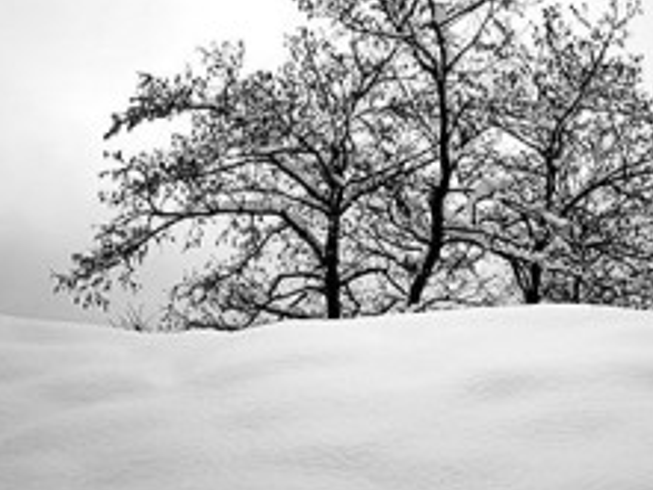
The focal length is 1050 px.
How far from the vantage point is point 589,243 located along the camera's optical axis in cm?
1253

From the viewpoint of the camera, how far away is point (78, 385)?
271 centimetres

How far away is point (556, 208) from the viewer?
537 inches

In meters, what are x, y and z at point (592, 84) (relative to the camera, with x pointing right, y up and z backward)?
(3.58, 2.18, -13.73)

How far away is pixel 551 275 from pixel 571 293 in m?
0.39

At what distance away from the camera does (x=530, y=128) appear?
1358cm

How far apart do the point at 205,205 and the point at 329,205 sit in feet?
4.87

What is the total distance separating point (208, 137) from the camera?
12.9 m

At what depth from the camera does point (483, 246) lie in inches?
506

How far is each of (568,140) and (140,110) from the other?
555cm

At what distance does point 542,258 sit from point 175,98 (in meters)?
4.67

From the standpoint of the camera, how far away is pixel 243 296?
13.6 m

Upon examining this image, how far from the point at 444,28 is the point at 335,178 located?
2.47 meters

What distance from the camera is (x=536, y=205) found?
13118mm

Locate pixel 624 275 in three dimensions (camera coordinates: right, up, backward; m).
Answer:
(3.65, -0.38, -12.50)

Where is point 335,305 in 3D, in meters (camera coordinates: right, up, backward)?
(0.13, -0.73, -12.97)

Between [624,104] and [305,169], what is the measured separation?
14.3 feet

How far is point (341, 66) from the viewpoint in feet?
44.8
